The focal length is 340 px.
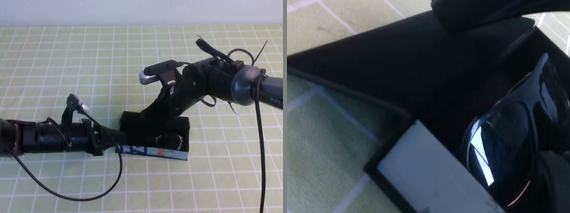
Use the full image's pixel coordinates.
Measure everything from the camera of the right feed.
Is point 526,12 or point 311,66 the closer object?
point 311,66

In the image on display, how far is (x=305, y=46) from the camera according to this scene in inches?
6.06

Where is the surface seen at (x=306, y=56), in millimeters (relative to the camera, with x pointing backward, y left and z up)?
(-142, 51, 21)

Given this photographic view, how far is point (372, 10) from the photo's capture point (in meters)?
0.201

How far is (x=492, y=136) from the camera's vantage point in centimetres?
14.6

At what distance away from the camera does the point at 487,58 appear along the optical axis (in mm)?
181

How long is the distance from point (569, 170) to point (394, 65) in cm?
9.1

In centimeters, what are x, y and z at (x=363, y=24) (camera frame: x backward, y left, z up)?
(-18.8, 3.6, 4.5)

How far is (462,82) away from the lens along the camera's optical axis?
167 millimetres

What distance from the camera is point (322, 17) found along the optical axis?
0.173 meters

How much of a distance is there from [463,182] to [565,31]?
0.336 meters

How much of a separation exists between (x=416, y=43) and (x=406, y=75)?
35 millimetres

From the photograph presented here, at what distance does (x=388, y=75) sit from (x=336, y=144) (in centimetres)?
4.0

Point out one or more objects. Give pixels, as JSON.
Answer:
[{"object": "black thick-rimmed glasses", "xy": [514, 142]}]

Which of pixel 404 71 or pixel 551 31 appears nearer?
pixel 404 71

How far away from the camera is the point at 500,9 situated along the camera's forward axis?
0.175 meters

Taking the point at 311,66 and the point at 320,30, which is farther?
the point at 320,30

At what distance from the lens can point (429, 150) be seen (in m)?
0.117
